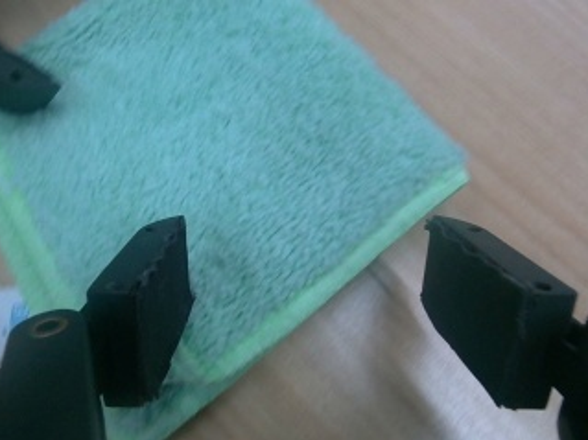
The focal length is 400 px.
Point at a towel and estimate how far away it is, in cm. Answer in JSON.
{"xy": [225, 120], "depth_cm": 11.9}
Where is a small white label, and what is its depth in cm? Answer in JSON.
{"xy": [4, 308], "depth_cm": 12.2}
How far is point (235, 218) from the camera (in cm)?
10.4
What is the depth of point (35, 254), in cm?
10.4
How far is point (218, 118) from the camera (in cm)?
11.9
